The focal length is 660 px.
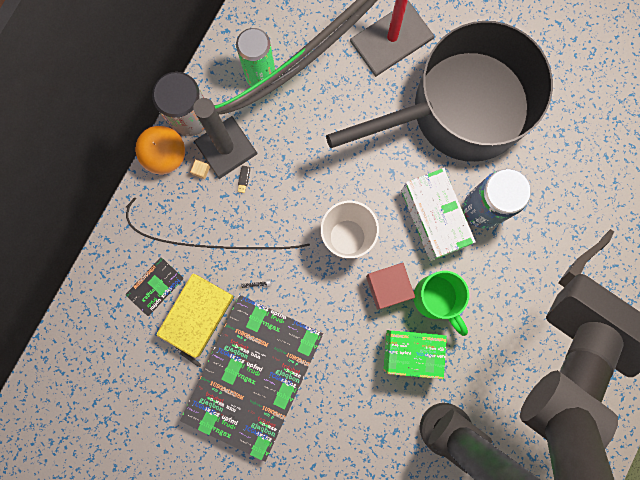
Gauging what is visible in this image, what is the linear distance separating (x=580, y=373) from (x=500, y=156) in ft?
1.79

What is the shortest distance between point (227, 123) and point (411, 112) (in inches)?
12.39

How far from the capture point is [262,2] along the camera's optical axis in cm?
115.2

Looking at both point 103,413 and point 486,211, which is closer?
point 486,211

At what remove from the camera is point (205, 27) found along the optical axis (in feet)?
5.32

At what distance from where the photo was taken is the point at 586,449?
54.6 cm

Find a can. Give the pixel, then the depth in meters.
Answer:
(178, 102), 1.015 meters

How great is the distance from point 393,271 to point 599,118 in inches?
17.85

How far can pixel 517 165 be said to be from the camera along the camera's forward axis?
1.11m

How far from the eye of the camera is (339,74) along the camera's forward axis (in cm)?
113.5

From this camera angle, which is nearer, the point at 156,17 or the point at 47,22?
the point at 47,22

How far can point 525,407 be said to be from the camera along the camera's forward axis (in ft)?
2.14

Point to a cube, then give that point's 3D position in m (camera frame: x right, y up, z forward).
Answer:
(390, 286), at (0.111, -0.073, 1.030)

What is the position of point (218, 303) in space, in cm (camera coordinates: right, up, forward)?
(-16.3, -10.2, 105.3)

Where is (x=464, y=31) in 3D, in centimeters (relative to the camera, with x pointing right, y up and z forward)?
(23.0, 33.1, 104.4)

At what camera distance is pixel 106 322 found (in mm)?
1083

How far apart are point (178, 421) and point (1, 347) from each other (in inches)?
23.33

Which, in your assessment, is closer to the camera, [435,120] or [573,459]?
[573,459]

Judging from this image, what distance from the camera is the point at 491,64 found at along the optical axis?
3.713 ft
